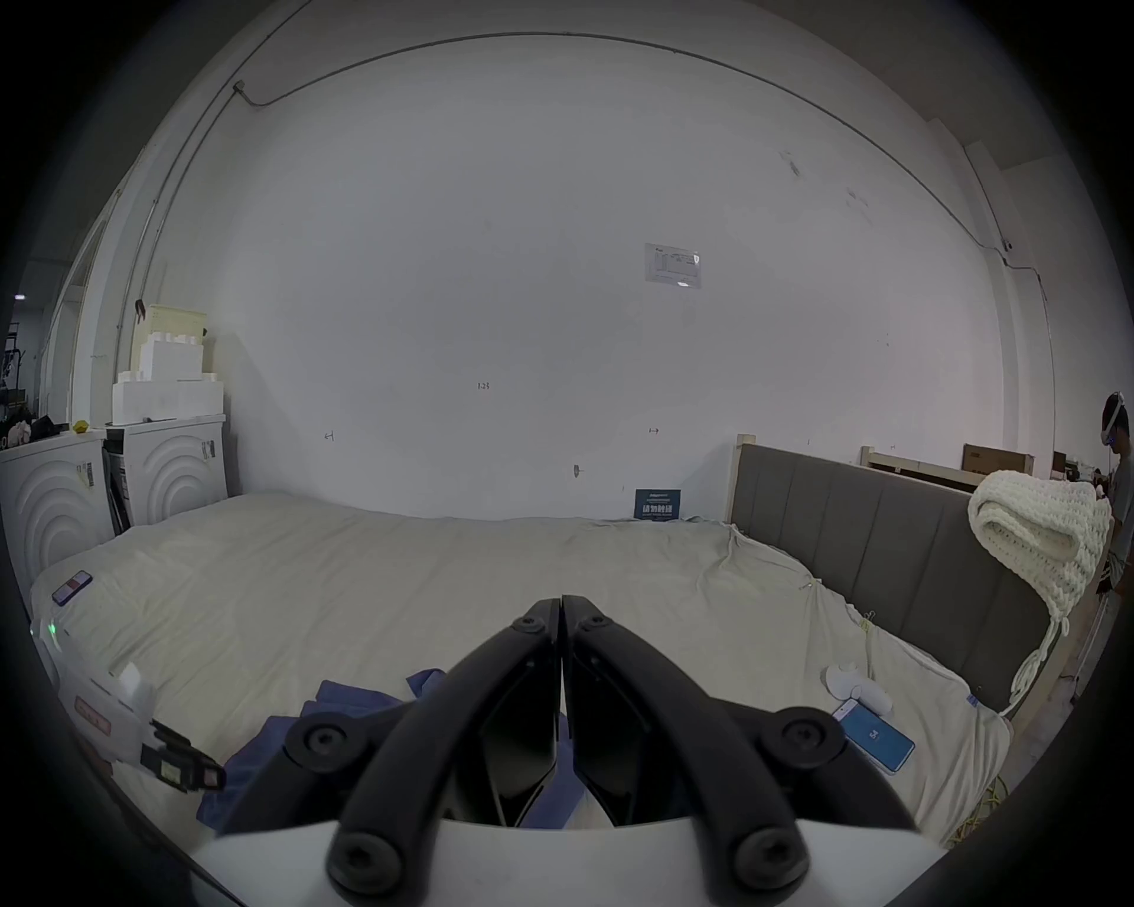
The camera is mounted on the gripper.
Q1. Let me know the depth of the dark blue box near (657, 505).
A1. 122.1 centimetres.

